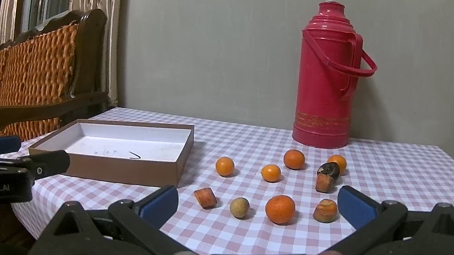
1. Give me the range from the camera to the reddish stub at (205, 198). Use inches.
12.7
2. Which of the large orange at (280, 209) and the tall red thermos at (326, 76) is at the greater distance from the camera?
tall red thermos
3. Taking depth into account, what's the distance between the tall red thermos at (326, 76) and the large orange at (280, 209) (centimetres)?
36.4
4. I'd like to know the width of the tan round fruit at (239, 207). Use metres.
0.026
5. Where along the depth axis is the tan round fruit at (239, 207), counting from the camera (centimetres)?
30.6
